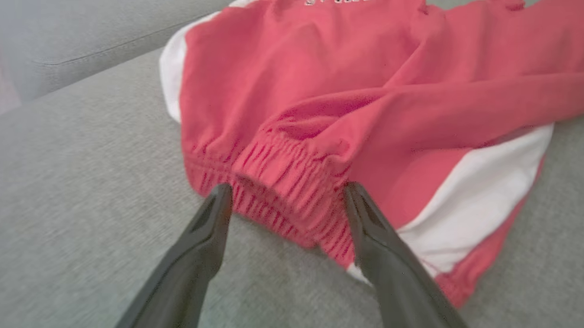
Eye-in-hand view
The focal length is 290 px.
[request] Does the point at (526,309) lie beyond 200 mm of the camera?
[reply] no
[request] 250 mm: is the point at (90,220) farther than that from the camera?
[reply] no
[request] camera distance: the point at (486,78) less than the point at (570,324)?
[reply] no
